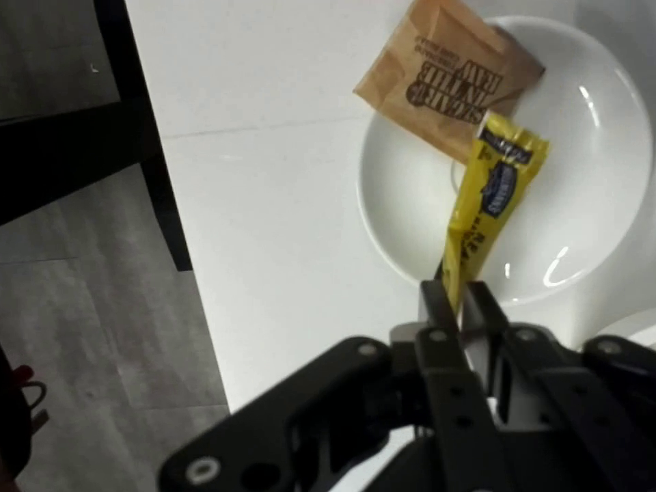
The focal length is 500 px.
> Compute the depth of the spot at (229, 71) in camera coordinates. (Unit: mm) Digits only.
220
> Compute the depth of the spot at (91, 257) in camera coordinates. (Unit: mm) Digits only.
1252
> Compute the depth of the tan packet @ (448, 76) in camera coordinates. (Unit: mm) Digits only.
189
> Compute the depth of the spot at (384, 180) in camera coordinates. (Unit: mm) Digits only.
217
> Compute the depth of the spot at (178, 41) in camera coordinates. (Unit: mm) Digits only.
218
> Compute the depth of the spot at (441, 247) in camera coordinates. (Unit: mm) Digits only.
228
